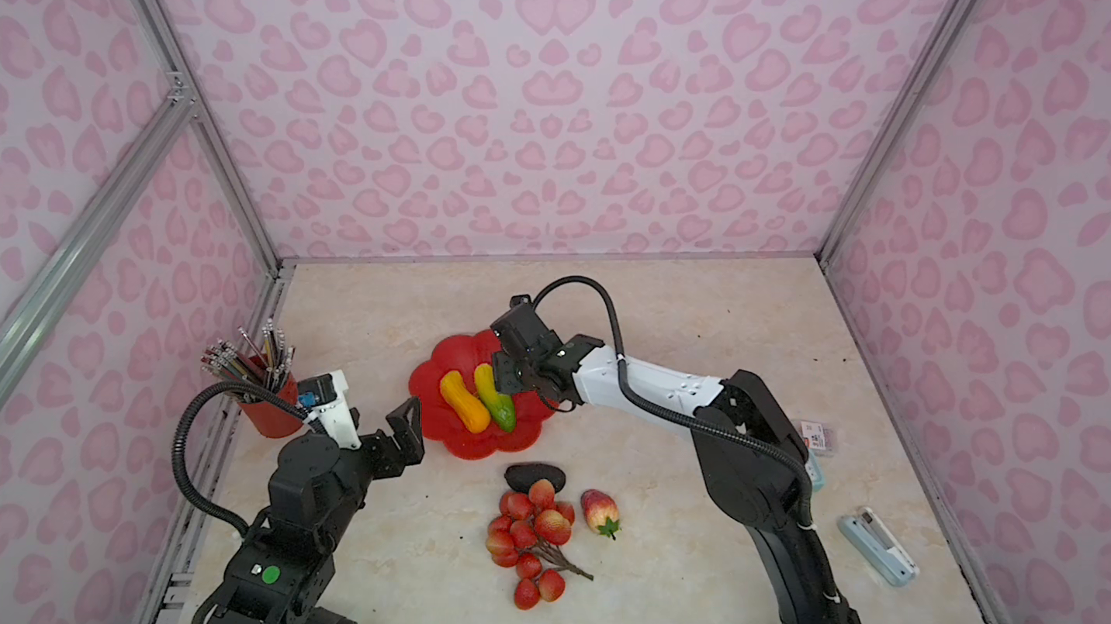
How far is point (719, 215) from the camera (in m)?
1.194
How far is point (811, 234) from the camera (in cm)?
123.7
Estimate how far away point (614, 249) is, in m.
1.261
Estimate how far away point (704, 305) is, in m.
1.157
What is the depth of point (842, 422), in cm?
98.8
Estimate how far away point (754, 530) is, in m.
0.594
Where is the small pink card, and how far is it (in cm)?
(814, 437), 94.0 cm
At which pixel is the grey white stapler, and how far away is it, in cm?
(864, 528), 84.8 cm
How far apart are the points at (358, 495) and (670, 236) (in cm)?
86.6
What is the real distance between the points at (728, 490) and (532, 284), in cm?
69.2
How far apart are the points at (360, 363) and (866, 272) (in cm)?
100.0
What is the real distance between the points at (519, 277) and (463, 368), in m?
0.261
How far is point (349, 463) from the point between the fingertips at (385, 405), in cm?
12.5
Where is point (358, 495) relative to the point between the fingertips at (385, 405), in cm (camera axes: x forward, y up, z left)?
-12.9, -7.6, 0.0
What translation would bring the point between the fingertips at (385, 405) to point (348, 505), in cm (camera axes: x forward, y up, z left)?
-14.7, -8.0, 0.5
